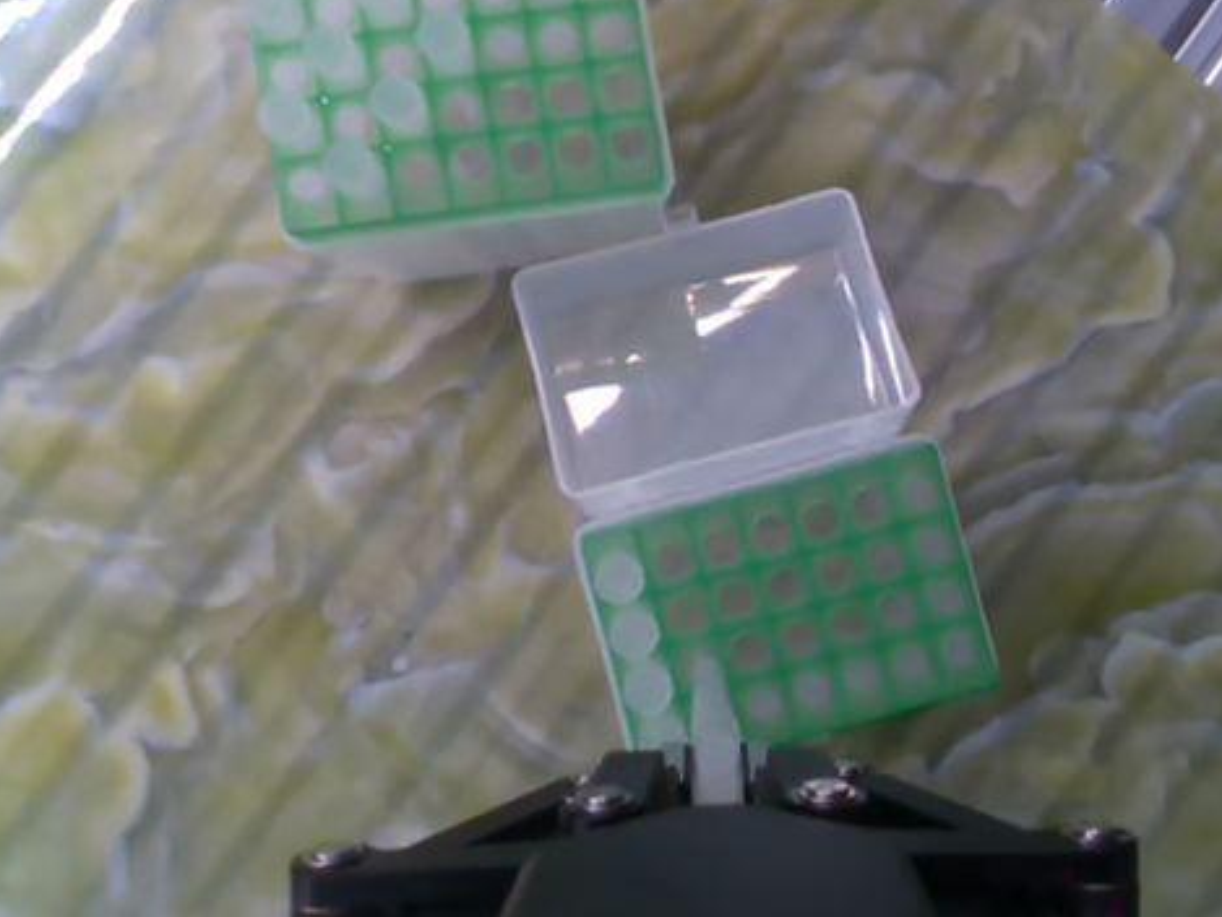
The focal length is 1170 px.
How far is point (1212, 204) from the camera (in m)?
0.527
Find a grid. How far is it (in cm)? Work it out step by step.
Position in the image: (795, 579)
Opposite edges: (608, 658), (968, 561)
Size in pixels = √((968 - 608)² + (658 - 561)²) = 373 px
True size ≈ 12.1 cm
Depth = focal length · true size / size in pixels = 1170 · 12.1 / 373 = 38.0 cm
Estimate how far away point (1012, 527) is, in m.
0.521
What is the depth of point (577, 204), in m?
0.378
